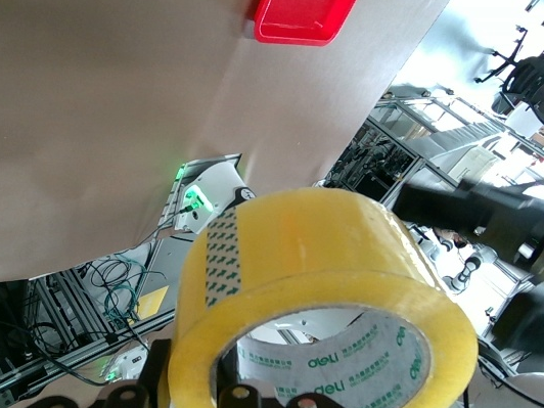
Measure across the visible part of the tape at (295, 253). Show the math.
Physical size ≈ 9.2 cm
Edge pixels: (176, 312), (464, 313)
Apparent size = √((464 - 176)² + (313 - 312)²) = 288 px
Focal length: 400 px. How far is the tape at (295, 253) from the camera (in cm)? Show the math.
Distance = focal length · physical size / apparent size = 400 · 9.2 / 288 = 12.8 cm
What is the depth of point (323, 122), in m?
1.211
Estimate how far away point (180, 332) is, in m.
0.129
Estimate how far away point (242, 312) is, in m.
0.118
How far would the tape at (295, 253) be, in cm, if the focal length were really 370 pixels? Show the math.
Distance = focal length · physical size / apparent size = 370 · 9.2 / 288 = 11.8 cm
